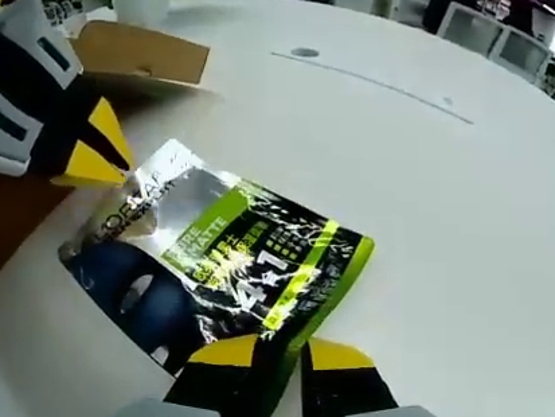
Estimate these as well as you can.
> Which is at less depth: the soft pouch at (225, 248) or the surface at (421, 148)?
soft pouch at (225, 248)
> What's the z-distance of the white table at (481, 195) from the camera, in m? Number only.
0.196
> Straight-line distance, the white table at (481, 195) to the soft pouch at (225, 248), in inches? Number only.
8.2
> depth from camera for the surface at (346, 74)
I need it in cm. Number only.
32.9
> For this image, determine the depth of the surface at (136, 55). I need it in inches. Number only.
6.9
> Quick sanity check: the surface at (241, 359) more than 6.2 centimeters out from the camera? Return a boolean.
true
